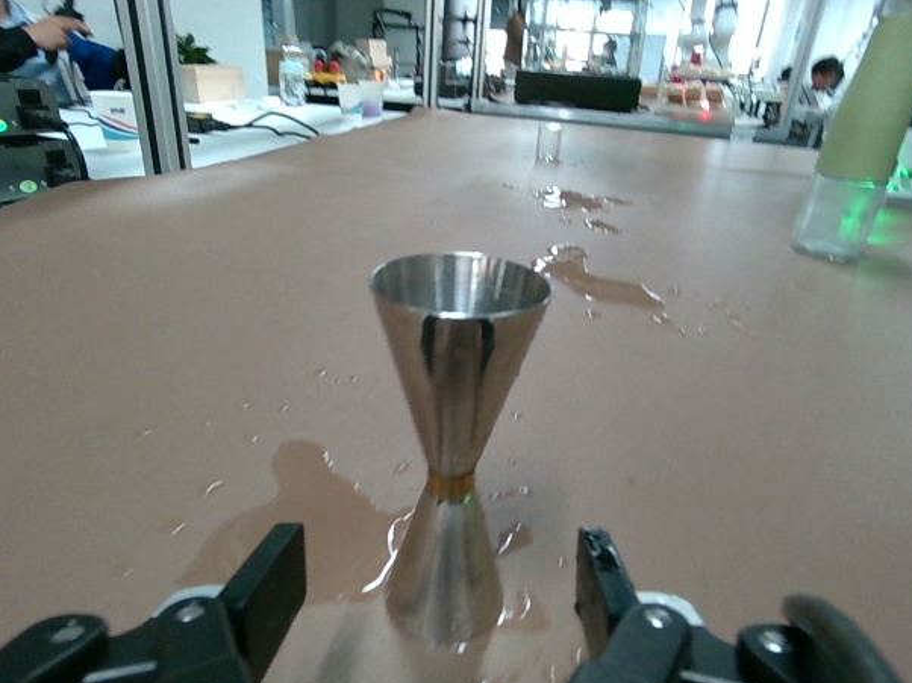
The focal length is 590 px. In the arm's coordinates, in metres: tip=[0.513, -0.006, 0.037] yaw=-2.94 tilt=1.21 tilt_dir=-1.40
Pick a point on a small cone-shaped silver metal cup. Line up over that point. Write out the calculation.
Small cone-shaped silver metal cup: at (431, 293)
Going straight down, the gripper lands at: (437, 663)
Gap right in the image ≈ -0.006 m
Gap up in the image ≈ 0.041 m
Image right, in the arm's axes = (cos(yaw), sin(yaw)) = (cos(-2.94), sin(-2.94)) = (-0.980, -0.200)
Image up, in the arm's axes = (-sin(yaw), cos(yaw)) = (0.200, -0.980)
Move = gap right · image right + gap up · image up = -0.006 · (-0.980, -0.200) + 0.041 · (0.200, -0.980) = (0.014, -0.039) m
Target = tip + move = (0.513, -0.006) + (0.014, -0.039) = (0.527, -0.045) m
Length of the move = √(0.014² + (-0.039)²) = 0.041 m
Lined up before the move (within 0.02 m)? 0.041 ≥ 0.02, so no
